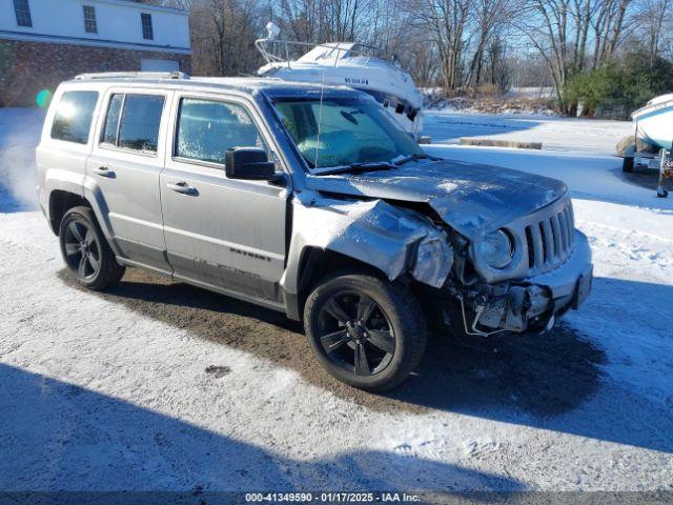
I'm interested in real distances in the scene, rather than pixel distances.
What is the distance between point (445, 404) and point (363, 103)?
8.94ft

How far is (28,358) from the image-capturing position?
411 centimetres

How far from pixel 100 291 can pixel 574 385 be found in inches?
171

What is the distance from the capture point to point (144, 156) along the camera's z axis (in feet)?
15.1

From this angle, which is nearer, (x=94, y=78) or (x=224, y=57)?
(x=94, y=78)

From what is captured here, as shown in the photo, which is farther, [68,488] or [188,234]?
[188,234]

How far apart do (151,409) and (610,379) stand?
3121 millimetres

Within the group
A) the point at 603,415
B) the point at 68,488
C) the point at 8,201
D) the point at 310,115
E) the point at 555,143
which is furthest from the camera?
the point at 555,143

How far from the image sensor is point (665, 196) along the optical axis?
30.8 feet

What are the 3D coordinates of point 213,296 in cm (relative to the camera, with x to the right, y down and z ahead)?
(-120, 43, 538)

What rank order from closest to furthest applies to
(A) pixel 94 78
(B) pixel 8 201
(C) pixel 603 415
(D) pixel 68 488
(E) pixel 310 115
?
1. (D) pixel 68 488
2. (C) pixel 603 415
3. (E) pixel 310 115
4. (A) pixel 94 78
5. (B) pixel 8 201

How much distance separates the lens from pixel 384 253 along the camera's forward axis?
3.25 metres

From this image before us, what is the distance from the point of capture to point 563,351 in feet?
13.9

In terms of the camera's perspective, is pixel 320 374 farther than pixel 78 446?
Yes

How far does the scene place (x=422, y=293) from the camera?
11.8 ft

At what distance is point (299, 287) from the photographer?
12.6 feet

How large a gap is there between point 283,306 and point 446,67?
45500mm

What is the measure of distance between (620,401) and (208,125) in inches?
139

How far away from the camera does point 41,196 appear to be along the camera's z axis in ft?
18.5

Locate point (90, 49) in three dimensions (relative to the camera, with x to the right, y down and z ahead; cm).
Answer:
(-1311, -1081, 2934)

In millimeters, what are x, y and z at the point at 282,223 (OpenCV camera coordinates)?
(-376, -201, 3816)

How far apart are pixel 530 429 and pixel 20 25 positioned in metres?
31.5

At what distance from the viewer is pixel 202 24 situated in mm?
45312
